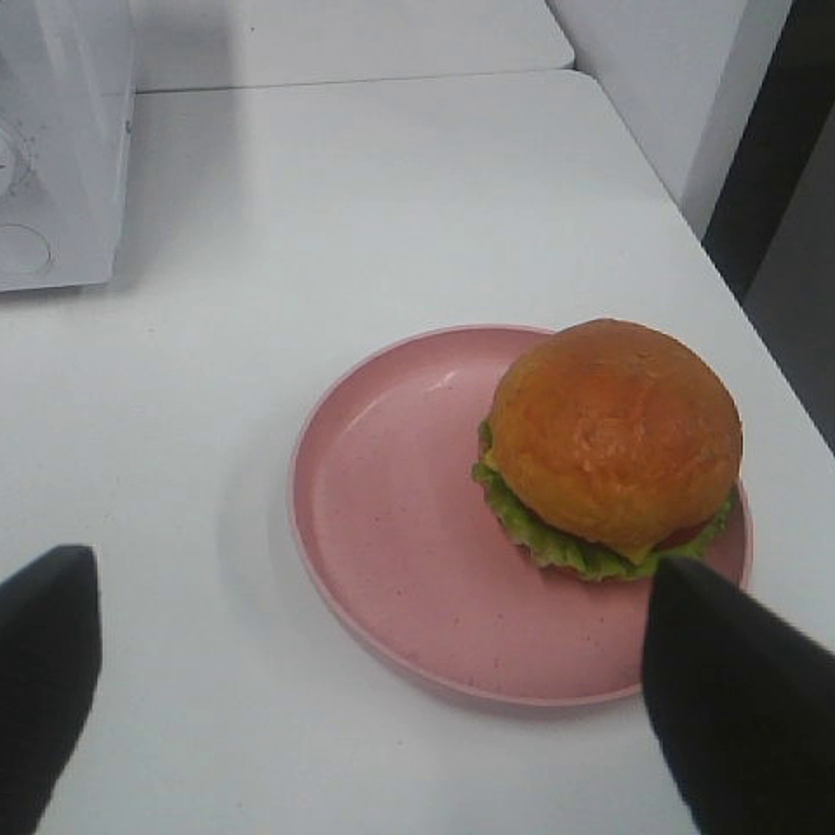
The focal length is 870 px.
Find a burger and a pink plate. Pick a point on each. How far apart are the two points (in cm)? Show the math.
Burger: pixel (607, 465), depth ≈ 31.3 cm
Pink plate: pixel (409, 557), depth ≈ 37.8 cm
Gap across the image ≈ 8.3 cm
Depth gap = 37.8 - 31.3 = 6.5 cm
Distance = sqrt(gap across the image^2 + depth gap^2) = sqrt(8.3^2 + 6.5^2) = 10.5 cm
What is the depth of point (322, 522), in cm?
38.8
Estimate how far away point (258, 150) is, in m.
0.60
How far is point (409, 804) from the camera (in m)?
0.31
